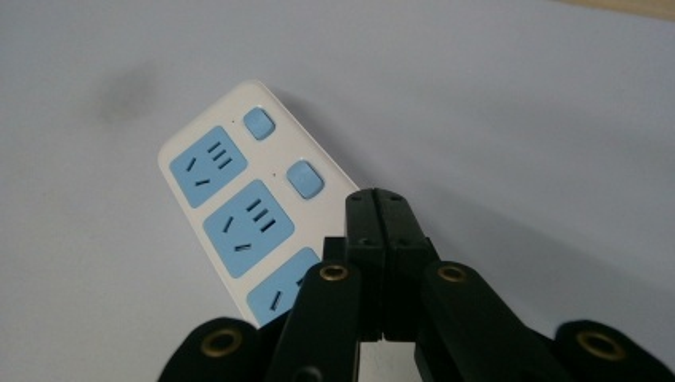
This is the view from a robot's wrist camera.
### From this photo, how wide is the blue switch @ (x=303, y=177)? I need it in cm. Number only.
1.2

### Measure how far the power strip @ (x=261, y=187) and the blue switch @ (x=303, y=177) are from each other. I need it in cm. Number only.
2.0

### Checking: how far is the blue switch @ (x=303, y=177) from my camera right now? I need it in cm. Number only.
15.4

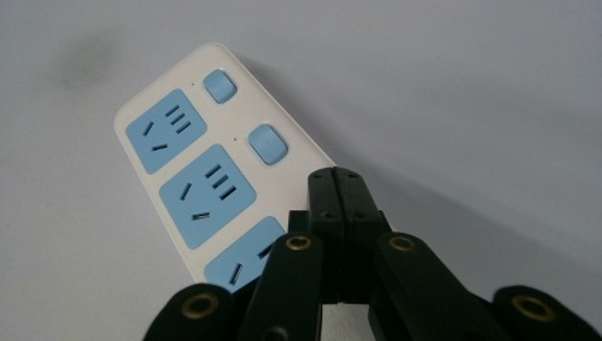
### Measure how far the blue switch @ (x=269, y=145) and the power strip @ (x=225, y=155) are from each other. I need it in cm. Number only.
2.0

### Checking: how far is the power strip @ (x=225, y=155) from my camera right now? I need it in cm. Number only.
13.2

